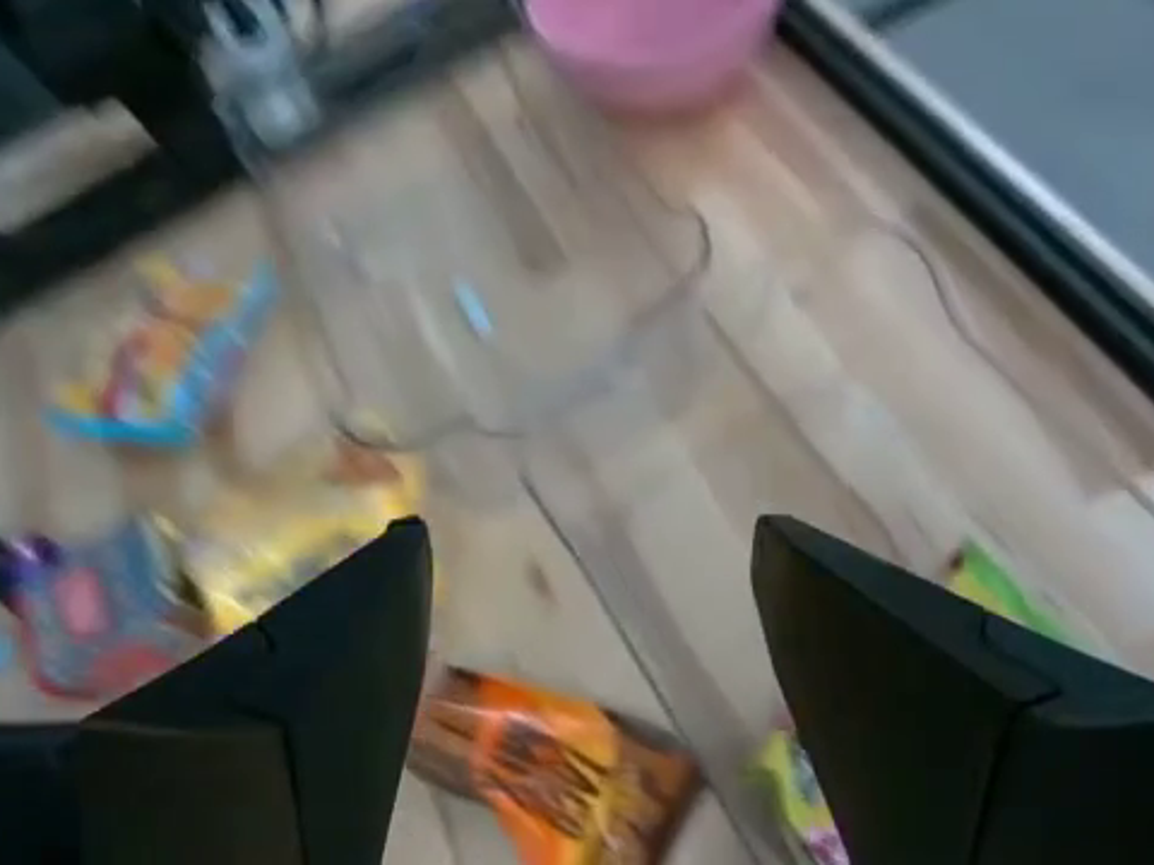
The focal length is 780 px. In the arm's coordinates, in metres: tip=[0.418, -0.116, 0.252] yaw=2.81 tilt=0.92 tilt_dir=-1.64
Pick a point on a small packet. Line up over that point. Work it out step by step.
Small packet: at (282, 527)
Where the gripper would land: (759, 765)
Error right in the picture ≈ -0.206 m
Error up in the picture ≈ 0.107 m
Picture right, in the arm's axes = (cos(yaw), sin(yaw)) = (cos(2.81), sin(2.81)) = (-0.946, 0.326)
Picture up, in the arm's axes = (-sin(yaw), cos(yaw)) = (-0.326, -0.946)
Move = error right × picture right + error up × picture up = -0.206 × (-0.946, 0.326) + 0.107 × (-0.326, -0.946) = (0.160, -0.168) m
Goal = tip + move = (0.418, -0.116) + (0.160, -0.168) = (0.578, -0.284) m
Length of the move = √(0.160² + (-0.168)²) = 0.232 m
Already lined up (within 0.02 m)? 0.232 ≥ 0.02, so no
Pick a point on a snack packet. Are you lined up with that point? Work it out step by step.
Snack packet: at (143, 395)
Where the gripper would land: (759, 765)
Error right in the picture ≈ -0.313 m
Error up in the picture ≈ 0.198 m
Picture right, in the arm's axes = (cos(yaw), sin(yaw)) = (cos(2.81), sin(2.81)) = (-0.946, 0.326)
Picture up, in the arm's axes = (-sin(yaw), cos(yaw)) = (-0.326, -0.946)
Move = error right × picture right + error up × picture up = -0.313 × (-0.946, 0.326) + 0.198 × (-0.326, -0.946) = (0.232, -0.289) m
Goal = tip + move = (0.418, -0.116) + (0.232, -0.289) = (0.650, -0.405) m
Length of the move = √(0.232² + (-0.289)²) = 0.371 m
Lined up (within 0.02 m)? 0.371 ≥ 0.02, so no
